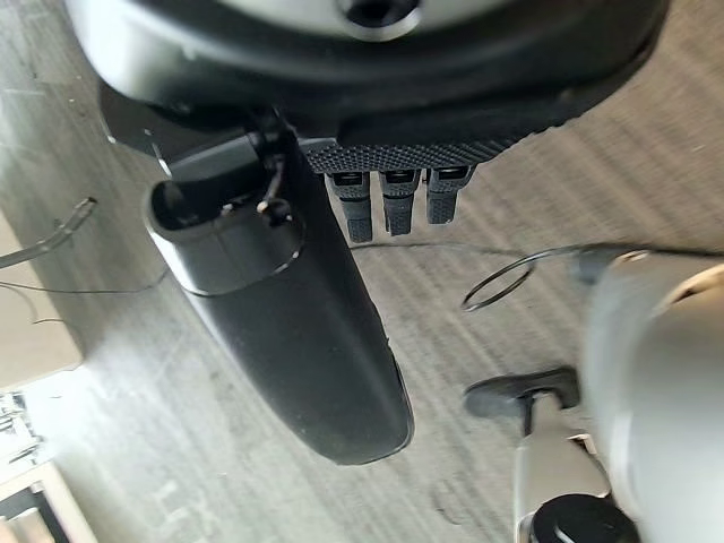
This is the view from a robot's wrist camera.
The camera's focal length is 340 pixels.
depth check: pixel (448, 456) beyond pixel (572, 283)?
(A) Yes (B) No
(A)

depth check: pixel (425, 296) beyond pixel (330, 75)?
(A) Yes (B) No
(A)

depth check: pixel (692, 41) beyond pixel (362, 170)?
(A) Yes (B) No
(A)

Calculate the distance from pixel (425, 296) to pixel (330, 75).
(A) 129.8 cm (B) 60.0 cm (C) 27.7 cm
(B)

